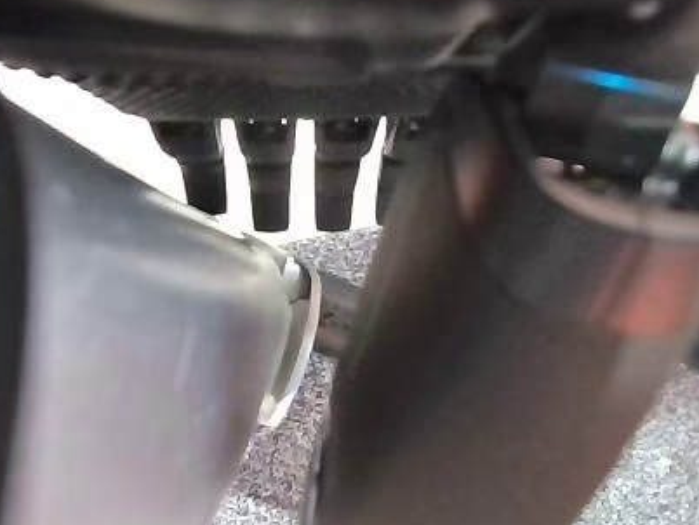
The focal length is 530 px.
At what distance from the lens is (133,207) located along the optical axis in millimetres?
82

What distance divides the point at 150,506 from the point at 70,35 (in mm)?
76

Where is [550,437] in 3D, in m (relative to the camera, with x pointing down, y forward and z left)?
(0.023, 0.073, -0.027)

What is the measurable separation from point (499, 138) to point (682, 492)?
1.832ft

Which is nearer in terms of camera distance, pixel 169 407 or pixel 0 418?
pixel 0 418

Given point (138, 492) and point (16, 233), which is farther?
point (138, 492)

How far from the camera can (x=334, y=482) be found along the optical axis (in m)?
0.094

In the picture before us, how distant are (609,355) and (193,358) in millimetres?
66

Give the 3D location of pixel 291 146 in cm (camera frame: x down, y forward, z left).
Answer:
(-3.0, 13.8, 1.5)

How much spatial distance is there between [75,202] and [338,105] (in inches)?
1.57

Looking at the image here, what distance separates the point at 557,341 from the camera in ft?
0.213

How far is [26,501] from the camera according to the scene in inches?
2.66

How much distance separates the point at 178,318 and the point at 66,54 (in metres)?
0.046

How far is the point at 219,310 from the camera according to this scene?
101mm

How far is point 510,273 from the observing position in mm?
63

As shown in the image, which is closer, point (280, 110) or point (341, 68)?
point (341, 68)

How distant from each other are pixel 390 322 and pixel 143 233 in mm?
42

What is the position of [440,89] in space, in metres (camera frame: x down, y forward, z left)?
(-0.022, 0.068, -0.012)

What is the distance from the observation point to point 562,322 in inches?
2.50

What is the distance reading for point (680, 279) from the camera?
63 millimetres

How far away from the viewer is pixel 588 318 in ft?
0.208
